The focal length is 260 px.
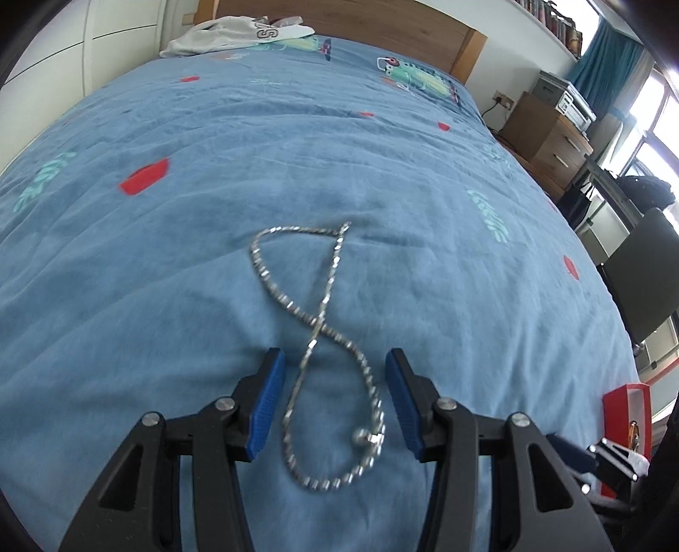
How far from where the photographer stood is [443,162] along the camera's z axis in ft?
1.01

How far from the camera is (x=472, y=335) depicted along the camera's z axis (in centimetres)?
14.5

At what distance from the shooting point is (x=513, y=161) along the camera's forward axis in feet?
1.85

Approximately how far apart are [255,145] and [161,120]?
0.14 metres

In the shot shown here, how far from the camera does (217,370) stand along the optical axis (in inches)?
3.93

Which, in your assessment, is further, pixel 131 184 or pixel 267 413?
pixel 131 184

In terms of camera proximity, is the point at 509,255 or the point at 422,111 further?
the point at 422,111

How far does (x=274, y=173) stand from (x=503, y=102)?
73.30 inches

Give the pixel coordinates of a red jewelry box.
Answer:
[625,407]

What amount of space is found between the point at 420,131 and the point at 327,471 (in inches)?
17.87

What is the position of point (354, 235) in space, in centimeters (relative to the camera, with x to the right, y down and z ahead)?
(1.2, -3.3, 16.6)

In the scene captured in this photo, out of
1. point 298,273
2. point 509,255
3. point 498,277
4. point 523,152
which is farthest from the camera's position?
point 523,152

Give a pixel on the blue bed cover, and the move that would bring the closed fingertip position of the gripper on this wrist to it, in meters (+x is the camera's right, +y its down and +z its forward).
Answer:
(169, 276), offset (-0.084, -0.039, -0.018)

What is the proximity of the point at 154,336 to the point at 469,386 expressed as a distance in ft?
0.54

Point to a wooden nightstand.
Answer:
(547,140)

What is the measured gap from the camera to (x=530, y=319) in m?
0.17

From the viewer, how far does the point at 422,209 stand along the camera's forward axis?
210 millimetres

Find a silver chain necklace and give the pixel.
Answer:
[360,435]

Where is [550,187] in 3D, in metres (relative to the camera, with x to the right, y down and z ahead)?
(1.424, -0.653, 1.196)

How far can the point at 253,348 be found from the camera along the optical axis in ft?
0.36

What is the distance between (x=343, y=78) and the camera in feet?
1.63
